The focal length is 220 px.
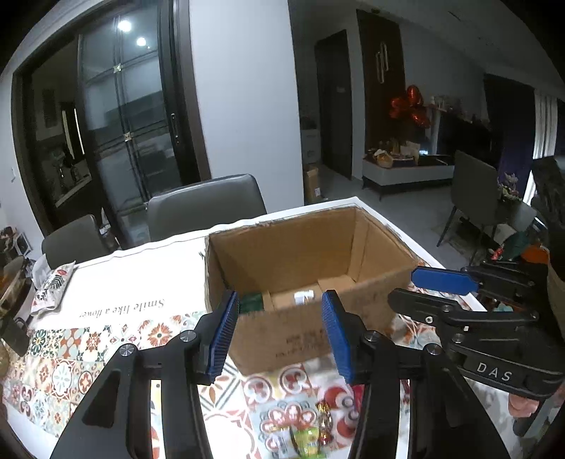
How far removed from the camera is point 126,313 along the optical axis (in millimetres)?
354

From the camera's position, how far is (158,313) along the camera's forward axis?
35.7 centimetres

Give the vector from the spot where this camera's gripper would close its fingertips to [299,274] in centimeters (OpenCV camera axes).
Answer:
(3.3, 2.4, 23.2)

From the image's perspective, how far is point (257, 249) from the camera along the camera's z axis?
1.025 feet

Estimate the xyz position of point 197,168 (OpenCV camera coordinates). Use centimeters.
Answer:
(-52.1, -45.3, 124.6)

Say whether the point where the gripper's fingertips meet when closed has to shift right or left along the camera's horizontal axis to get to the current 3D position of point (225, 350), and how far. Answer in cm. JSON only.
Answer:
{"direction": "left", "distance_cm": 2.4}

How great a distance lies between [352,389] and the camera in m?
0.227

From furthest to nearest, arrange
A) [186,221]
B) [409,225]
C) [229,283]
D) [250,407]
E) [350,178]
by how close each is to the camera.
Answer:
[350,178]
[409,225]
[186,221]
[229,283]
[250,407]

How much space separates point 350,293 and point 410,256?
9.3 cm

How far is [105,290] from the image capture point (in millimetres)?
408

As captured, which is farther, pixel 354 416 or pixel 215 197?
pixel 215 197

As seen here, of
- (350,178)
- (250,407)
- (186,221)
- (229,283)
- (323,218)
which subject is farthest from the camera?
(350,178)

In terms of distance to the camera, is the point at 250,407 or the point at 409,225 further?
the point at 409,225

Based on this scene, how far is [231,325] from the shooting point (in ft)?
0.327

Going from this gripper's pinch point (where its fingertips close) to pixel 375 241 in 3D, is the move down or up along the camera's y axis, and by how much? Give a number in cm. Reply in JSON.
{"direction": "up", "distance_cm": 3.3}

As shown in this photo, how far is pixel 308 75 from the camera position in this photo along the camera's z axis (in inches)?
107.10

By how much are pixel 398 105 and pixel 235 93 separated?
192.9 cm

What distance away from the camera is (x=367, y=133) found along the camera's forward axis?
2.108 meters

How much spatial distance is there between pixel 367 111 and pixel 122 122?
2.299m

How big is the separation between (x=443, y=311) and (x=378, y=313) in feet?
0.532

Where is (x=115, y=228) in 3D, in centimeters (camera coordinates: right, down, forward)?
(-121.0, -8.3, 126.1)

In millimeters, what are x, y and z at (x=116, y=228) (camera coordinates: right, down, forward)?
(-1200, -85, 1264)

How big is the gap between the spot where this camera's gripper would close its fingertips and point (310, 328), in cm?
10.1

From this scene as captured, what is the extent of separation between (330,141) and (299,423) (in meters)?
3.363

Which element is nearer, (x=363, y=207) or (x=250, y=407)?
(x=250, y=407)

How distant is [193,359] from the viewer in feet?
0.224

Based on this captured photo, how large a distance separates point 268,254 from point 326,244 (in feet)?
0.311
